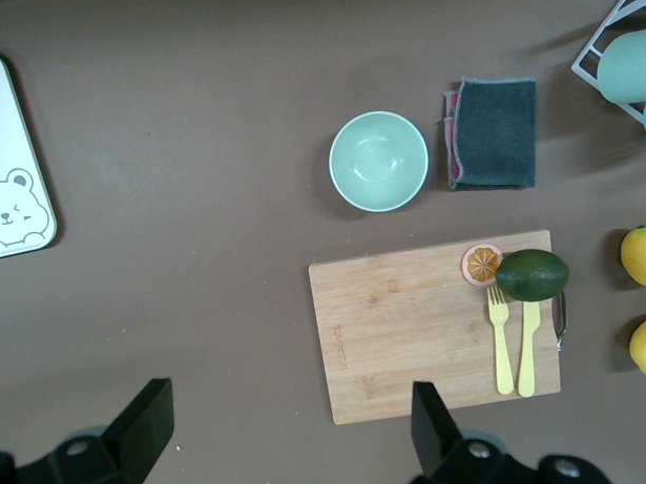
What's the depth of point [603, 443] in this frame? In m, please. Approx. 0.596 m.
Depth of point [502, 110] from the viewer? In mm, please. Approx. 519 mm.
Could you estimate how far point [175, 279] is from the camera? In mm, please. Approx. 571 mm.
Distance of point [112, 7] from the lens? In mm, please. Approx. 523 mm.
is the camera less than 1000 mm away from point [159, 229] Yep.
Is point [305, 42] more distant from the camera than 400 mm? Yep.
